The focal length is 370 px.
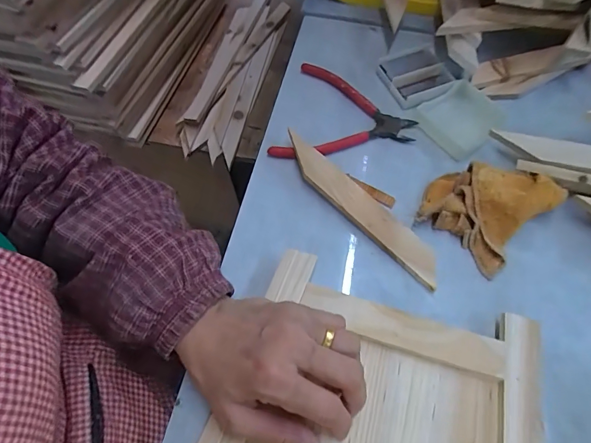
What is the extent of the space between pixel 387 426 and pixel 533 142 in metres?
0.29

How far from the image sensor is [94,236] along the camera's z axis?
0.25 meters

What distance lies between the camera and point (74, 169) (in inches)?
10.17

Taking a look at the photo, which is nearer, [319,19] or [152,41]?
[319,19]

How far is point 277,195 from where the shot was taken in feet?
1.18

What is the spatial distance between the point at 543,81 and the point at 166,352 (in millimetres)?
476

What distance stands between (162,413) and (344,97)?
1.166 ft

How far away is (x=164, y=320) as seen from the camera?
248mm

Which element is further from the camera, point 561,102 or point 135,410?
point 561,102

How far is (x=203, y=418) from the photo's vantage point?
0.856 ft

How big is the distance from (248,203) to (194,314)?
0.437ft

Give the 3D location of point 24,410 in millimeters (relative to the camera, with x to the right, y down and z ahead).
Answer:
(-124, 87, 176)

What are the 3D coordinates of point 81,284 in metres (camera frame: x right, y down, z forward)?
(-0.140, 0.041, 0.251)

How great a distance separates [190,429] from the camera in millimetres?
262

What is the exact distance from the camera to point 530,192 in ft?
1.01

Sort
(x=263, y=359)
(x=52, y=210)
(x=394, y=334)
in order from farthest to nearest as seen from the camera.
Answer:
(x=394, y=334) > (x=52, y=210) > (x=263, y=359)

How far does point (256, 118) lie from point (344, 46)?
0.933 feet

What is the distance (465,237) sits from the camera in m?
0.32

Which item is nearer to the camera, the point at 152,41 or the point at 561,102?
the point at 561,102

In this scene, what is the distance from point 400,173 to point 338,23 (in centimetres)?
24.6

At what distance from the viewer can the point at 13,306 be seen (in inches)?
7.40

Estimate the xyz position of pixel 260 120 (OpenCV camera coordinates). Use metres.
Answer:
(-0.065, -0.194, 0.717)

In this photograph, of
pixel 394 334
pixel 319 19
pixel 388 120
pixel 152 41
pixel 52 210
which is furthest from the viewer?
pixel 152 41
